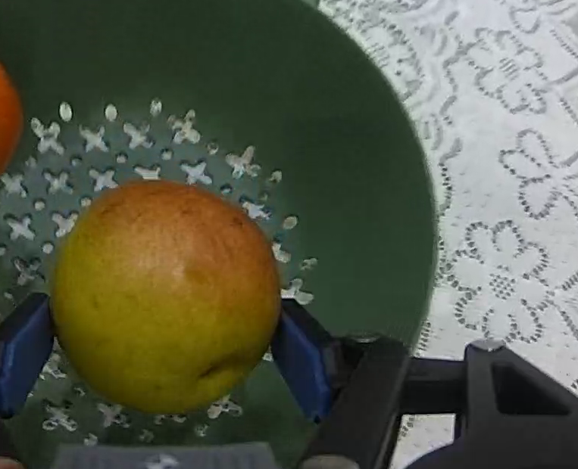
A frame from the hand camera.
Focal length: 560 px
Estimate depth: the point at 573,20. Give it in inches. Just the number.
14.5
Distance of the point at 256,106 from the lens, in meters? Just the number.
0.236
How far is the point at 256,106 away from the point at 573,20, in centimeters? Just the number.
28.6
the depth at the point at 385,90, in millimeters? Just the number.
190
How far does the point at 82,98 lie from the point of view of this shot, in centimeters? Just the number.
23.5
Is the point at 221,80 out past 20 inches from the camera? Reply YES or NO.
NO
